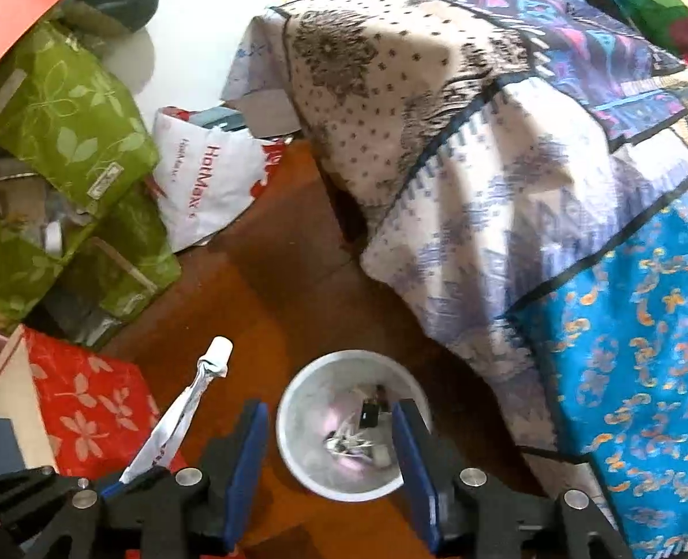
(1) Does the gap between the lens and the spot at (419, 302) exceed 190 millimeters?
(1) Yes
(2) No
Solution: (1)
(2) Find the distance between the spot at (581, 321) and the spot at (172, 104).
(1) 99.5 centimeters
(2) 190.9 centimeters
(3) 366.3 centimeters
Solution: (1)
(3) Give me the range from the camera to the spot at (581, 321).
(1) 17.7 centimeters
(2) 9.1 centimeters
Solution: (1)
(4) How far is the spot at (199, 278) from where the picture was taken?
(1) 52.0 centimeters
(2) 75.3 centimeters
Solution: (2)
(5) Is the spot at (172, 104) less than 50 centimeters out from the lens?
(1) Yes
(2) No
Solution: (2)
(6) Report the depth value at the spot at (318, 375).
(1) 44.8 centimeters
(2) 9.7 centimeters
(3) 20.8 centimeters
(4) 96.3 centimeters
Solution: (1)
